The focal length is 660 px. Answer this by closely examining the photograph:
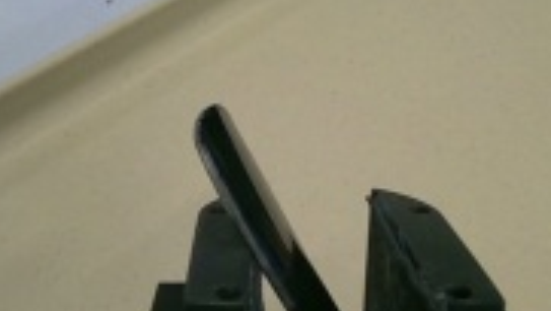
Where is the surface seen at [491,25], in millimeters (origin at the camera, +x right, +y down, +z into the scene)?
(66, -39, 210)

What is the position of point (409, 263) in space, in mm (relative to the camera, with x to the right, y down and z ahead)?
(17, 14, 83)

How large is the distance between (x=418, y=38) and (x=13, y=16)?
4.50 inches

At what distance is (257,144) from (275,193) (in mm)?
14

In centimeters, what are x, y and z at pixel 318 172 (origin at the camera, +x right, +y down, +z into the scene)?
(1.0, 0.4, 16.5)

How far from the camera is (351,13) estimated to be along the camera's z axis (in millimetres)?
199

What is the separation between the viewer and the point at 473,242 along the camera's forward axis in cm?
16.3

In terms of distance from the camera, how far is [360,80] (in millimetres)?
185

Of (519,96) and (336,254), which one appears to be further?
(519,96)

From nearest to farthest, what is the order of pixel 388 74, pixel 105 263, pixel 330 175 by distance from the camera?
1. pixel 105 263
2. pixel 330 175
3. pixel 388 74

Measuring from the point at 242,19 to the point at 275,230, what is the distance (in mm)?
113

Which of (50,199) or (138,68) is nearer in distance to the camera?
(50,199)

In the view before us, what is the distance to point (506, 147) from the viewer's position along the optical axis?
18.3cm

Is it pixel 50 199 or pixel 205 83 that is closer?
pixel 50 199

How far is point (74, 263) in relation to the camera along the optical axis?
13.8cm

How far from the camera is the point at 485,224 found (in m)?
0.167

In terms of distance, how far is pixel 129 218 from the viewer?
14.6 centimetres

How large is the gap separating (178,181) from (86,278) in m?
0.032

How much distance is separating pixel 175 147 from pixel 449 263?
92 millimetres

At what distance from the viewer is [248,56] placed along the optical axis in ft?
0.594

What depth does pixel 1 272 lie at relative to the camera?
13.3cm

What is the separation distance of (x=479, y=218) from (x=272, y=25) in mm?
77

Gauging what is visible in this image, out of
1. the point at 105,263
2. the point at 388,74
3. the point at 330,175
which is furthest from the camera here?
the point at 388,74
